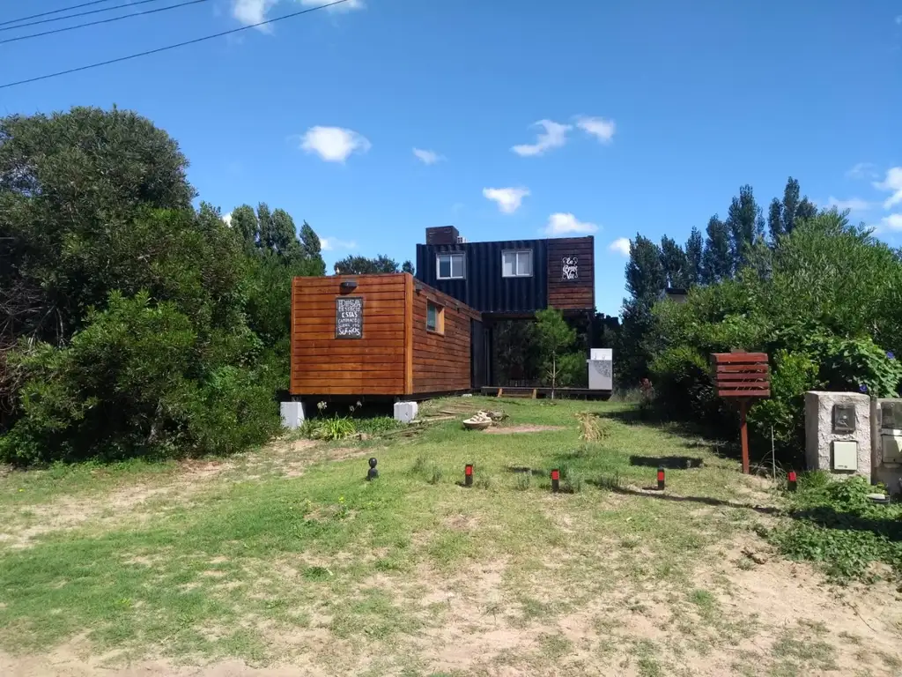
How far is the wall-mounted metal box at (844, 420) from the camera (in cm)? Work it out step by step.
Edge pixels: (843, 403), (843, 433)
Physical size ≈ 32.8 cm
Size in pixels = 433 − 403 = 30 px
Focal length ≈ 660 px
Depth = focal length × physical size ÷ size in pixels = 660 × 32.8 ÷ 30 = 721.6 cm
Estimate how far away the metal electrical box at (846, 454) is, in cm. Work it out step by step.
Edge pixels: (845, 440), (845, 471)
Physical size ≈ 34.0 cm
Size in pixels = 471 − 440 = 31 px
Depth = focal length × physical size ÷ size in pixels = 660 × 34.0 ÷ 31 = 723.9 cm
